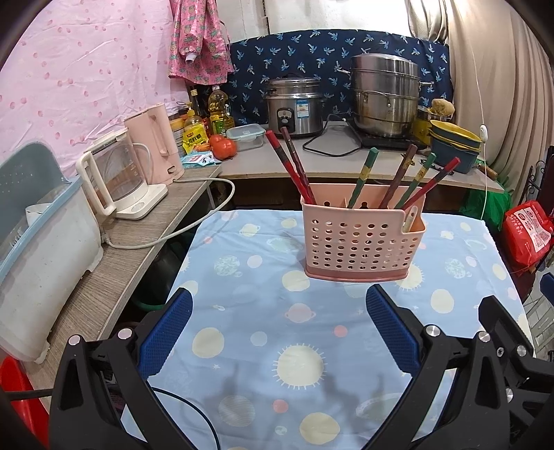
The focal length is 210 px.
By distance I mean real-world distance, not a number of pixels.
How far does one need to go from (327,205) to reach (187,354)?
12.54 inches

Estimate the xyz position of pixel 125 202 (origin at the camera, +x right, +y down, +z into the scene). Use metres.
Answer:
(-0.388, -0.057, 0.442)

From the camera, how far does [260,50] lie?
2.623 feet

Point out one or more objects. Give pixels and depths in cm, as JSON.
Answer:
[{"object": "pink perforated utensil holder", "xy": [362, 238], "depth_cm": 27.4}, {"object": "rice cooker", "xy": [296, 105], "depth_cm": 73.0}, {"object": "pale utensil handle", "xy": [410, 217], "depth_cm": 29.2}, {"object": "stacked steel steamer pot", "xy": [384, 95], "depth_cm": 55.7}, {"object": "planet-print tablecloth", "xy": [242, 346], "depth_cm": 26.5}]

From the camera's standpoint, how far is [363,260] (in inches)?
11.96

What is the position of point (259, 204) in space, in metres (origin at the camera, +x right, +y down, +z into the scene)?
(-0.068, -0.078, 0.828)

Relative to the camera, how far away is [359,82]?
23.66 inches

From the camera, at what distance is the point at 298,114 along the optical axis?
0.750 meters

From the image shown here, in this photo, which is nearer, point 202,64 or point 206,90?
point 202,64

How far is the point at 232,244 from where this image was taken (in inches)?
17.06

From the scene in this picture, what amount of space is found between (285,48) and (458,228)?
1037 millimetres

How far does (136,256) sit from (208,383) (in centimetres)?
26.8

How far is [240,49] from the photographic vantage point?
804mm

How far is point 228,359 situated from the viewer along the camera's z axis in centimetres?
25.0

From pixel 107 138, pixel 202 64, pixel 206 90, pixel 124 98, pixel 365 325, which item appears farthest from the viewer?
pixel 206 90

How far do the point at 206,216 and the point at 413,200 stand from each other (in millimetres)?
445

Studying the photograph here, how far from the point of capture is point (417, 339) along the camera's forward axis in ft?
0.187

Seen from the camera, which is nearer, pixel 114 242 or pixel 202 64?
pixel 114 242
